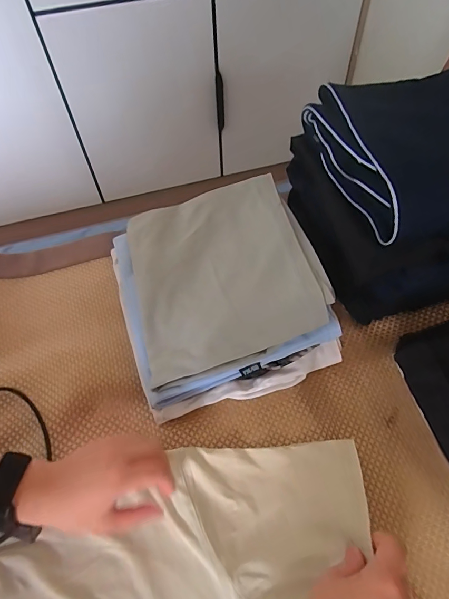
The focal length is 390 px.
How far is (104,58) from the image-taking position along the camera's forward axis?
3.292 feet

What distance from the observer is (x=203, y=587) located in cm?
35.0

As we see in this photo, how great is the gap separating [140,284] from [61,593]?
32.7 cm

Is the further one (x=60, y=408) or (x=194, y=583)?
(x=60, y=408)

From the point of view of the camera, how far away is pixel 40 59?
109.2 centimetres

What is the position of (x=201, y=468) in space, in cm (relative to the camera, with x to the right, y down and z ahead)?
(-2.4, 17.8, 40.8)

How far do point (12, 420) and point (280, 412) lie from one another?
0.315 m

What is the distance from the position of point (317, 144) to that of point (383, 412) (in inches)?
12.93

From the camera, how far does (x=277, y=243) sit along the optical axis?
18.37 inches

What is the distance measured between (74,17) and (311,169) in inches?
28.67

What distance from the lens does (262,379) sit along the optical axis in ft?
1.478

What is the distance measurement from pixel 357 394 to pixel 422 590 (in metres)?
0.185

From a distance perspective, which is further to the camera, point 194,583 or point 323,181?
point 323,181

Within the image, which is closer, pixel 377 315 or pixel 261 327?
pixel 261 327

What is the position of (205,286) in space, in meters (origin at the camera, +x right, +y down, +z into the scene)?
(-0.022, -0.015, 0.458)

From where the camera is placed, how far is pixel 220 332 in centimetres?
42.1

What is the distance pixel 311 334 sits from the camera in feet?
1.357

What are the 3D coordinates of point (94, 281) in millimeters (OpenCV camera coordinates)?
(-189, -26, 559)

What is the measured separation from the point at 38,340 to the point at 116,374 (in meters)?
0.126

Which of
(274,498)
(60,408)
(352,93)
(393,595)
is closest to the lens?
(393,595)

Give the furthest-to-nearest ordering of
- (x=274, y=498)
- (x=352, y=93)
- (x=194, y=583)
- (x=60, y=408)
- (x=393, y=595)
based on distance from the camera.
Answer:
(x=352, y=93)
(x=60, y=408)
(x=274, y=498)
(x=194, y=583)
(x=393, y=595)

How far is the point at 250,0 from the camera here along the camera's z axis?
91.5 centimetres

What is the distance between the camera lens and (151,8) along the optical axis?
87.2 centimetres
